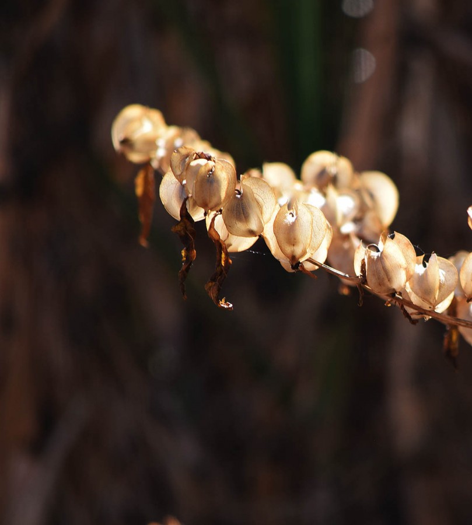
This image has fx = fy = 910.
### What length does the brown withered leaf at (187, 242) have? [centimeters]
2.0cm.

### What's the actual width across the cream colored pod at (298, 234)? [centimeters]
1.3cm.

